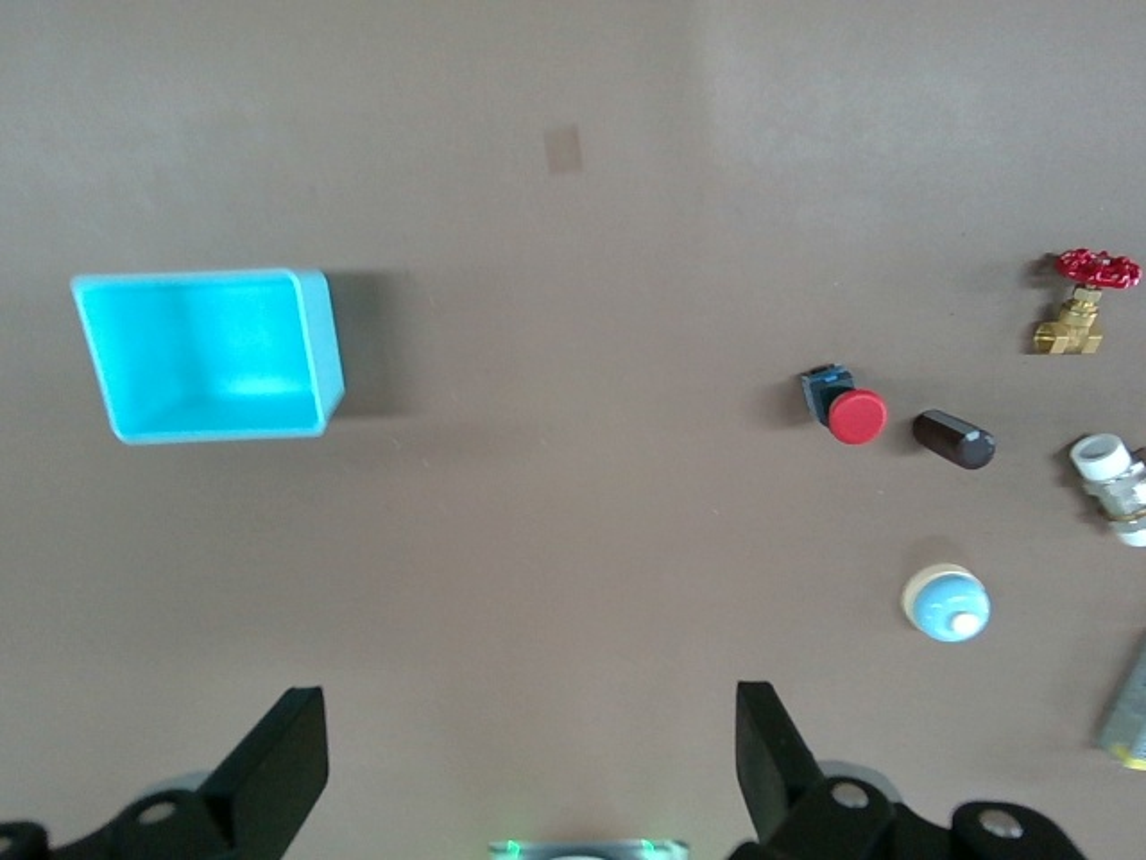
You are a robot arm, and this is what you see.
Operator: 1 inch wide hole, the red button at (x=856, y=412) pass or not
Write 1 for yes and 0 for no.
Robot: 0
